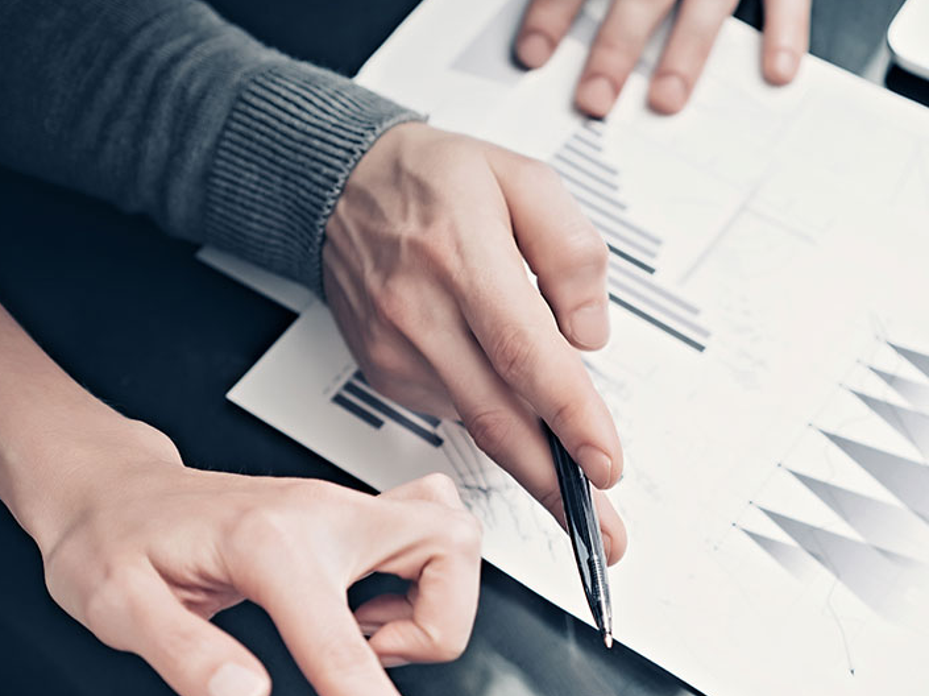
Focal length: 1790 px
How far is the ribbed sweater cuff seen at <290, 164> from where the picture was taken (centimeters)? Roughly 72.5 cm from the viewpoint.
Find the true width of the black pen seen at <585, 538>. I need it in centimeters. The black pen seen at <585, 538>: about 1.1 cm.
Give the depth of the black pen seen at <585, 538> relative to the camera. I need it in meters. Approximately 0.640 m.
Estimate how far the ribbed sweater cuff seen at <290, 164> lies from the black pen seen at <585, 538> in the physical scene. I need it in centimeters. It's about 20.5 cm.
